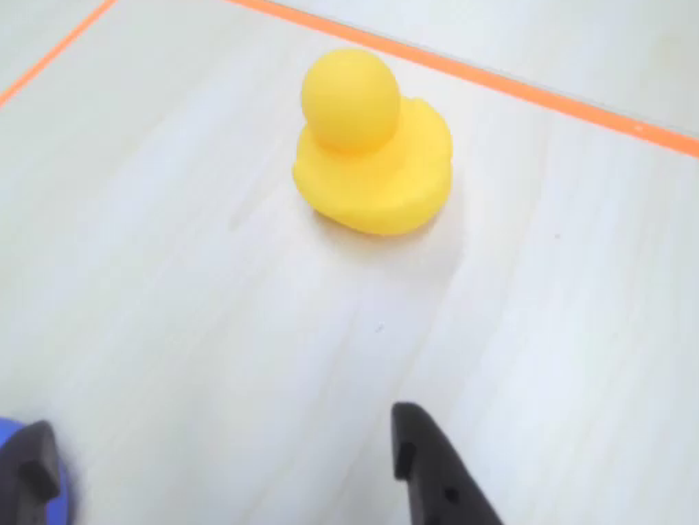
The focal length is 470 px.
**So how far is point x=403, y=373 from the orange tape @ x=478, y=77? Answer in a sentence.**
Measured in 3D, the distance from point x=403, y=373 to the orange tape @ x=478, y=77 is 153 millimetres.

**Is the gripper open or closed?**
The gripper is open, with a wide gap between its two fingers.

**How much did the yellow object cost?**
Can't tell from the photo.

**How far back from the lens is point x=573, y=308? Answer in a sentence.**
By my estimate, point x=573, y=308 is 170 millimetres from the camera.

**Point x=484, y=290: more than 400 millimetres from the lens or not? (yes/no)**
no

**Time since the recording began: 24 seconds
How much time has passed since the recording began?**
24 seconds have passed since the recording began.

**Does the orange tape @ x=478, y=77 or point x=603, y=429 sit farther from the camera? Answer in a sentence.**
Between point x=603, y=429 and the orange tape @ x=478, y=77, the one that lies farther from the camera is the orange tape @ x=478, y=77.

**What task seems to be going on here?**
The gripper may be about to pick up an object from the table, though one photo can't confirm it.

